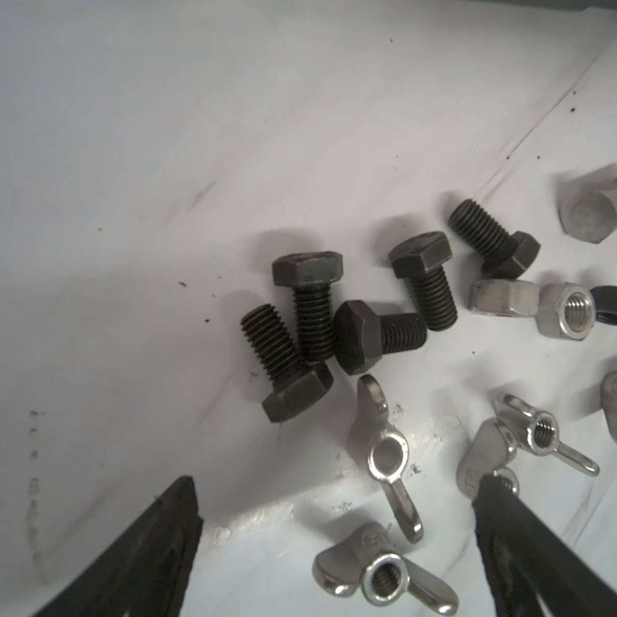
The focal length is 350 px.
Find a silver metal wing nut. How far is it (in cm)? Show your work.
Pixel: (376, 442)
Opposite edges: (366, 470), (408, 450)
Size in pixels = sqrt((408 - 366)^2 + (470 - 450)^2) = 47 px
Real size: about 1.6 cm
Distance from the camera = focal length * real size / size in pixels = 350 * 1.6 / 47 = 11.9 cm
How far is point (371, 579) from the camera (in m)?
0.119
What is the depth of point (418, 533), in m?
0.120
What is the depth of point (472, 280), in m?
0.152
